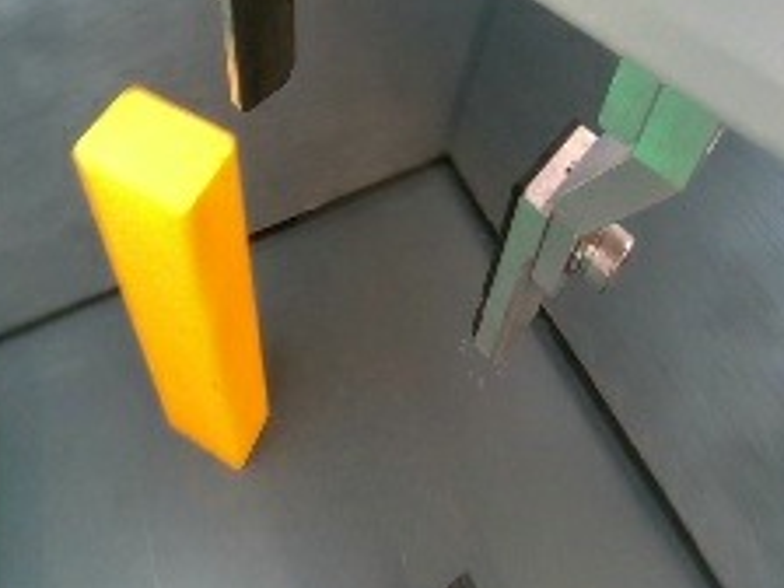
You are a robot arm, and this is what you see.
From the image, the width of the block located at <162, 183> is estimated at 0.06 m.
